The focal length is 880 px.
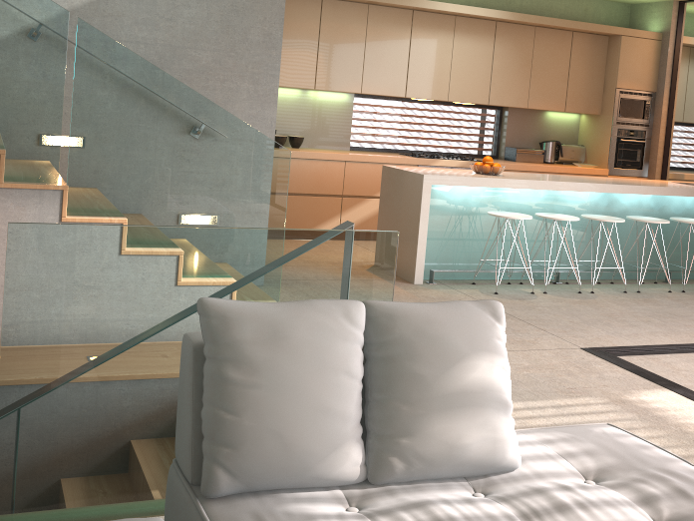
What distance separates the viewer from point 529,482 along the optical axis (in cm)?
263

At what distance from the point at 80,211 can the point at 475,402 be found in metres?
2.98

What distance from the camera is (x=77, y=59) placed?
4.66 meters

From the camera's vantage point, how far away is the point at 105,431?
9.69ft

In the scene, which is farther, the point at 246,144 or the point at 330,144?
the point at 330,144

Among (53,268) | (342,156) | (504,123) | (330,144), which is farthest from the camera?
(504,123)

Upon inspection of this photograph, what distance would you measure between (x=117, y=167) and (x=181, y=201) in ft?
1.36

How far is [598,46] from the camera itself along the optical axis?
10.2 metres

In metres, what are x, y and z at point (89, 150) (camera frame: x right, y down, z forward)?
(-1.41, -0.60, 4.79)

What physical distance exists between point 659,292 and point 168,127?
4.83 metres

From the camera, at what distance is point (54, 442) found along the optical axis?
2896mm

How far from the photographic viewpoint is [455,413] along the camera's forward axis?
2549 mm

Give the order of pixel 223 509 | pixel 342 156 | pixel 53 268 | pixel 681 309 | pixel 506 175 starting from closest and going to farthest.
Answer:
pixel 223 509, pixel 53 268, pixel 681 309, pixel 506 175, pixel 342 156

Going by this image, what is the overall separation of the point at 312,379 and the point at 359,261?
86 cm

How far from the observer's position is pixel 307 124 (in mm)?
9432

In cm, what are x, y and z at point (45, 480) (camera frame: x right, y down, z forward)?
(-96, 69, 291)

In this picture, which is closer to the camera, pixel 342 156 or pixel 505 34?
pixel 342 156

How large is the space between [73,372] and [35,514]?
46 centimetres

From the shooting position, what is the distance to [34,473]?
289 centimetres

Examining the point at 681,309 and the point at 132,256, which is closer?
the point at 132,256

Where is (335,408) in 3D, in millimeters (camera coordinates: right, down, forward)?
(-30, 392, 2425)

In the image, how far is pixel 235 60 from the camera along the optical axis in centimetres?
632

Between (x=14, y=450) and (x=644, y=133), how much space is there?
9.12 metres
